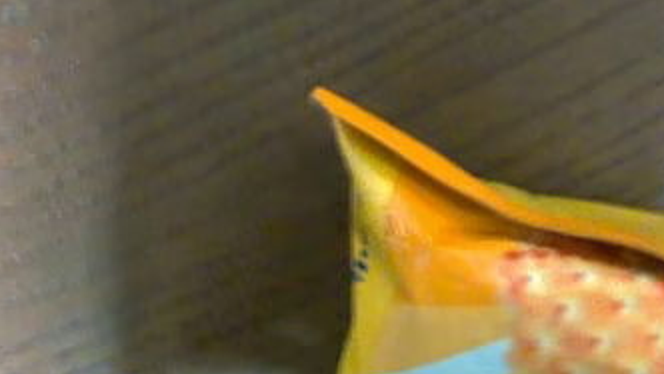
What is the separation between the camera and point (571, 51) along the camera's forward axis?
0.314 ft

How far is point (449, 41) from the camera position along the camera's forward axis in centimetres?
9.8

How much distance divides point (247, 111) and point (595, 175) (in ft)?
0.18

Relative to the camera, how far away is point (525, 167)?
3.88 inches

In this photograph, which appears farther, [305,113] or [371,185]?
[305,113]

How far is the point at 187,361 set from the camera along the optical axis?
0.11m

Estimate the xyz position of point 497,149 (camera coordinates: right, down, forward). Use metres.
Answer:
(0.026, -0.006, 0.099)

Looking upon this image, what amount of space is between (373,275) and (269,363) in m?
0.04

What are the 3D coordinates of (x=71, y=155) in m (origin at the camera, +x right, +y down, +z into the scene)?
(-0.041, -0.005, 0.106)

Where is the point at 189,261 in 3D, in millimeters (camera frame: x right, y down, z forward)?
(-22, 12, 106)

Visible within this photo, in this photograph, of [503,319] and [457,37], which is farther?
[457,37]

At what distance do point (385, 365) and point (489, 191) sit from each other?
2.3 cm

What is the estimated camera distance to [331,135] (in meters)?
0.10

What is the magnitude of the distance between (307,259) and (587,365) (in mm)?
49

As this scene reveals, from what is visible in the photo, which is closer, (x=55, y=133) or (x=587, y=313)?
(x=587, y=313)

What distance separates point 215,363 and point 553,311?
61 mm

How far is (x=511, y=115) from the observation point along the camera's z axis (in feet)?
0.32

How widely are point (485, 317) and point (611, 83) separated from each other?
0.158ft

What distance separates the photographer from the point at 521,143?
3.87 inches

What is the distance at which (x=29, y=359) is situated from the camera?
0.11 meters

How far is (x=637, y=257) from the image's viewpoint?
68 mm
